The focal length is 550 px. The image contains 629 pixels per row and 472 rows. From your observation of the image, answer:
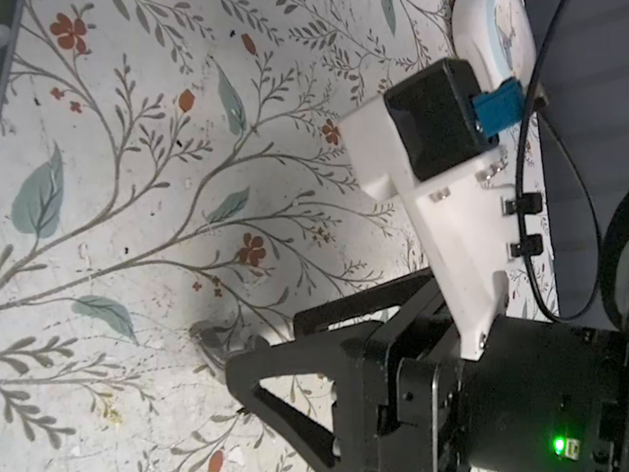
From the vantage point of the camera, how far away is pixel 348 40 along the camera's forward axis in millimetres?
360

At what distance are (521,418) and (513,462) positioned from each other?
17 mm

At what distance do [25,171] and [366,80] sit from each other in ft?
0.68

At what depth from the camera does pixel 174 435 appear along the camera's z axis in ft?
0.81

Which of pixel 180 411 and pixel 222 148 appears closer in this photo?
pixel 180 411

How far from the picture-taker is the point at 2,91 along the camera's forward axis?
0.17 m

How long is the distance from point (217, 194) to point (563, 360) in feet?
0.57

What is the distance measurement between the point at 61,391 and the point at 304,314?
100 millimetres

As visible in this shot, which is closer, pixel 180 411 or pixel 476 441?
pixel 476 441

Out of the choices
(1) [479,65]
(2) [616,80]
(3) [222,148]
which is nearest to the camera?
(3) [222,148]

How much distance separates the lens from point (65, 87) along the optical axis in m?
0.24

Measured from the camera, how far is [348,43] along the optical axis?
35.7 cm

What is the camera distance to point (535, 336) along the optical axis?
0.19 m

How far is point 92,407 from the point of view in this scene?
9.02 inches

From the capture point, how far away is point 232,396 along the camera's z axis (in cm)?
27.0

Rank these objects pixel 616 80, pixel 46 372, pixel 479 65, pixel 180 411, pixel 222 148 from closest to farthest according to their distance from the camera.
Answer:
1. pixel 46 372
2. pixel 180 411
3. pixel 222 148
4. pixel 479 65
5. pixel 616 80

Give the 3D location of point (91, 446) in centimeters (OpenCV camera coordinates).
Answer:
(-7.8, 7.4, 22.7)

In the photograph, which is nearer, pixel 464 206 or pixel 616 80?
pixel 464 206

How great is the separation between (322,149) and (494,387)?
0.18 m

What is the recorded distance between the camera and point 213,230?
275 mm

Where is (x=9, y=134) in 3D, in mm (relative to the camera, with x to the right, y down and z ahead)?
(-98, -31, 224)

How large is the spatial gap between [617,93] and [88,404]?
561mm

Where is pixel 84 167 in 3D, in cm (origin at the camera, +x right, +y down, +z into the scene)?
(-8.1, -2.2, 23.9)
